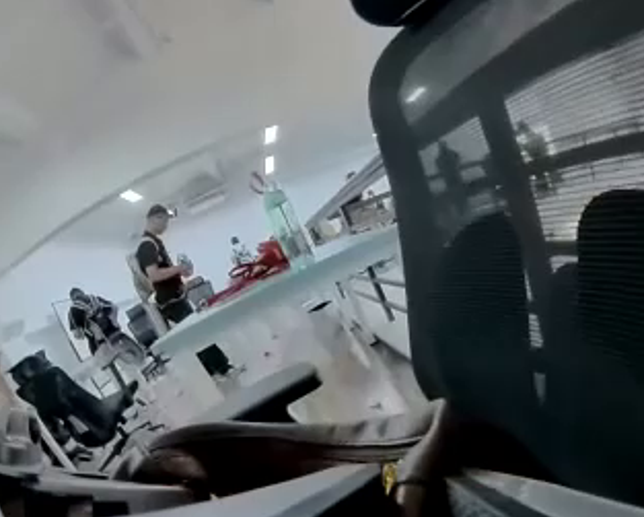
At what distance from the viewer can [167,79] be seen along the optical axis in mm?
3203

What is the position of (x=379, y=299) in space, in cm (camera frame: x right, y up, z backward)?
(38.5, -27.5, -206.2)

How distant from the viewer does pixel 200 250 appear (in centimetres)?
503.6

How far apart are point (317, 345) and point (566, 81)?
2649 mm

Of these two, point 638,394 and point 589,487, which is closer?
point 638,394

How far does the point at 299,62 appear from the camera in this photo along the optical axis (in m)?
3.491

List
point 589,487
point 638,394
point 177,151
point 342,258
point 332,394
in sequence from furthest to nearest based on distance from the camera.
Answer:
point 177,151
point 332,394
point 342,258
point 589,487
point 638,394

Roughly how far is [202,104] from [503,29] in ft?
12.410

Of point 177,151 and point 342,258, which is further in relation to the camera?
point 177,151

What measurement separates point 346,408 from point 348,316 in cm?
127.8

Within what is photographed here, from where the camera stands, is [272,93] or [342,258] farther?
[272,93]

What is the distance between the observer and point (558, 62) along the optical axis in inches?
5.92

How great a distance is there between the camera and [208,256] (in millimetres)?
5066

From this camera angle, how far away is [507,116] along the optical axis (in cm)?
20.1

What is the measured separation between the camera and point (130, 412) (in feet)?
7.995

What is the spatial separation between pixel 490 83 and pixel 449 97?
53mm

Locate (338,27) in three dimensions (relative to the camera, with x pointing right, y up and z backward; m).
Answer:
(0.055, 2.813, -3.478)

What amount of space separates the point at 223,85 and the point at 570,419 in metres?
4.003

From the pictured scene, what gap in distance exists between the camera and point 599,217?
136 mm

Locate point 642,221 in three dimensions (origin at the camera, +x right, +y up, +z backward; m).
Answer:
(0.166, 0.028, -0.109)

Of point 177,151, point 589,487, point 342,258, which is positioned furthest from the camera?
point 177,151

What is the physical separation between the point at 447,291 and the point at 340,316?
8.734 feet

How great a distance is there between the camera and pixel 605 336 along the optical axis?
0.132m
